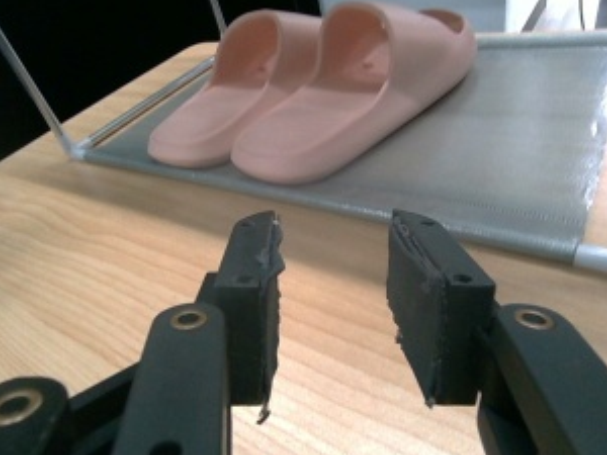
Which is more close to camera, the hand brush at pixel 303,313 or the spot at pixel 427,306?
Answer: Not in frame.
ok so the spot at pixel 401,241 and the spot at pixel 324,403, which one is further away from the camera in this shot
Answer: The spot at pixel 324,403.
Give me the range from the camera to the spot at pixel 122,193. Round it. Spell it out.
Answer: Thirty-seven centimetres.
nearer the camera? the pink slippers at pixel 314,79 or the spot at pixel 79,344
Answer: The spot at pixel 79,344.
